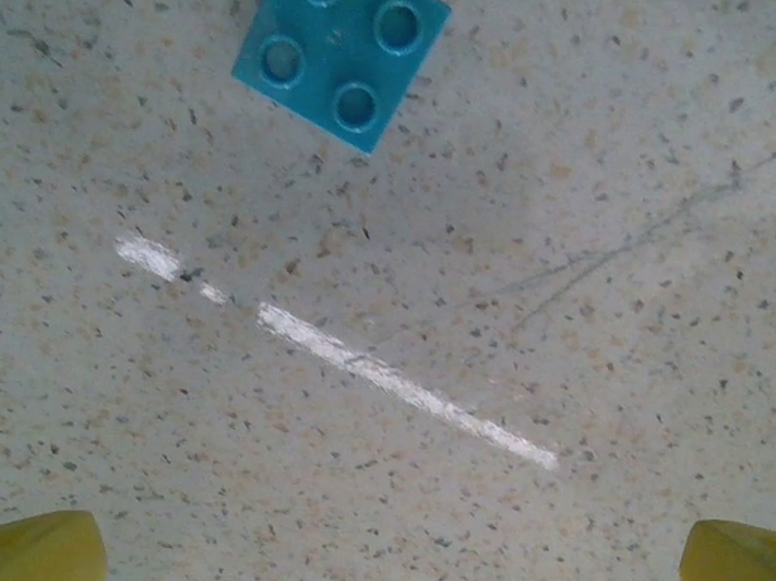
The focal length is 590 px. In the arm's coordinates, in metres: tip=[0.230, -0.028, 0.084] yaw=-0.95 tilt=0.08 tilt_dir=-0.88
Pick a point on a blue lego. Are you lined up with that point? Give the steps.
Blue lego: at (338, 45)
Where the gripper would land: (369, 334)
Offset right in the image: about -0.006 m
Offset up in the image: about 0.072 m
Image right, in the arm's axes = (cos(yaw), sin(yaw)) = (cos(-0.95), sin(-0.95)) = (0.582, -0.813)
Image up, in the arm's axes = (-sin(yaw), cos(yaw)) = (0.813, 0.582)
Move = offset right * image right + offset up * image up = -0.006 * (0.582, -0.813) + 0.072 * (0.813, 0.582) = (0.055, 0.047) m
Target = tip + move = (0.230, -0.028) + (0.055, 0.047) = (0.285, 0.019) m
Length of the move = sqrt(0.055^2 + 0.047^2) = 0.072 m
Lined up (within 0.02 m)? 0.072 >= 0.02, so no
